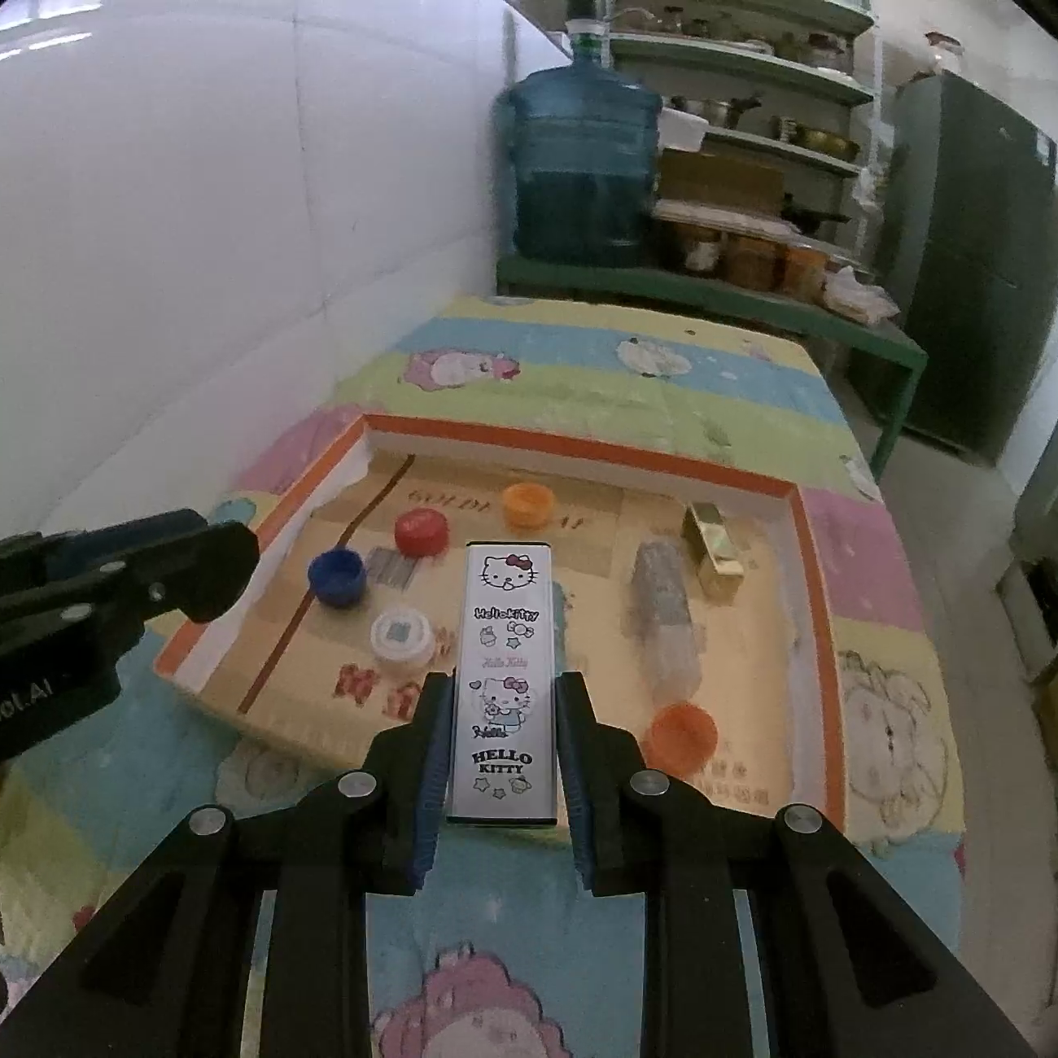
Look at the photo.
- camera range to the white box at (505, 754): 4.3 inches
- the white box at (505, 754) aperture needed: 0.9 inches
